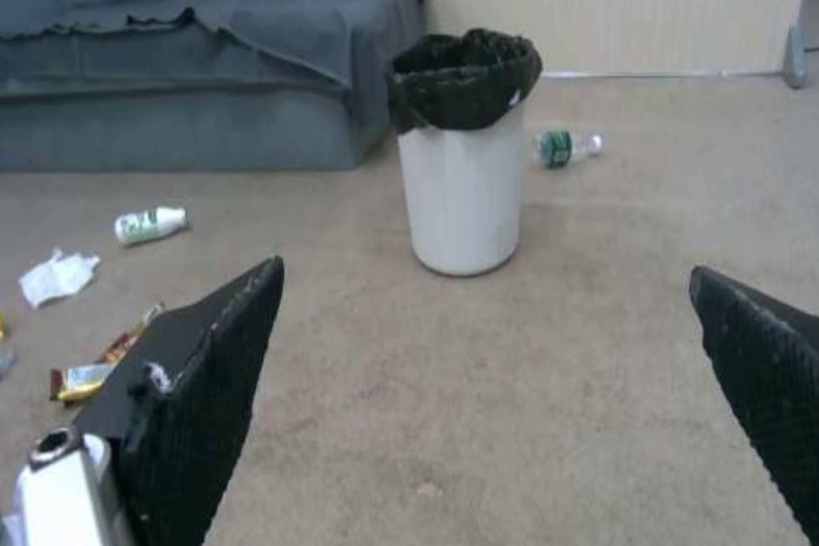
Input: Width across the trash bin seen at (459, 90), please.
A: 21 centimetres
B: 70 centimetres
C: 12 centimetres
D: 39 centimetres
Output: A
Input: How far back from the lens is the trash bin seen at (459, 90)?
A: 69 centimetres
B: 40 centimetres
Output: A
